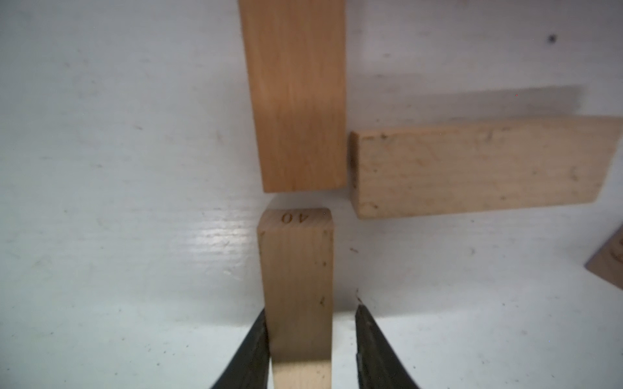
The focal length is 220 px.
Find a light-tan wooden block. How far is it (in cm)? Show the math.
Pixel: (518, 162)
Edges: (484, 121), (490, 209)
Span in the image = √((490 − 484)² + (209 − 121)²) = 88 px
Actual span ≈ 2.4 cm
Distance from the camera = focal length × actual span ÷ span in the image = 220 × 2.4 ÷ 88 = 6.0 cm
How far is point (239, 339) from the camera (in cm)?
10.0
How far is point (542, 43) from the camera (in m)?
0.061
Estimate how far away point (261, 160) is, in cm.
5.8
